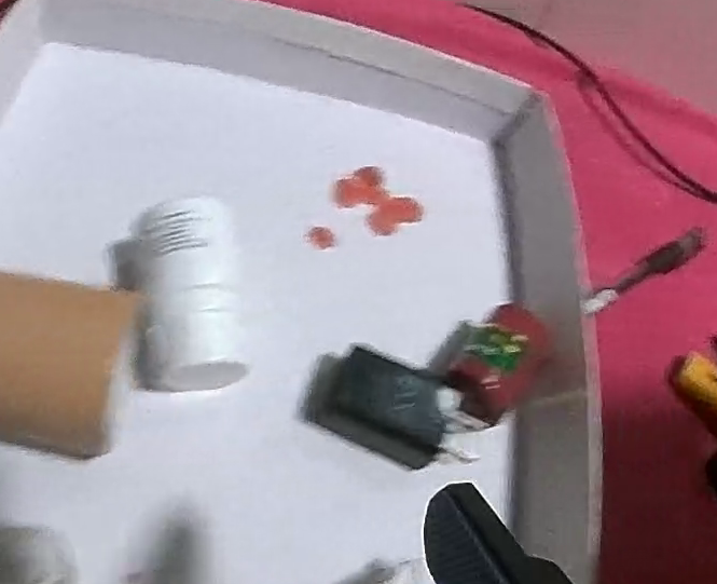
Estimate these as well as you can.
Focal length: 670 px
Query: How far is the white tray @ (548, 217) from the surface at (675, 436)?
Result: Approx. 11.7cm.
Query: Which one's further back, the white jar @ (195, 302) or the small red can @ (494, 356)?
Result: The small red can.
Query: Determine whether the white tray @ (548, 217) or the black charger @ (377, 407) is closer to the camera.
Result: The black charger.
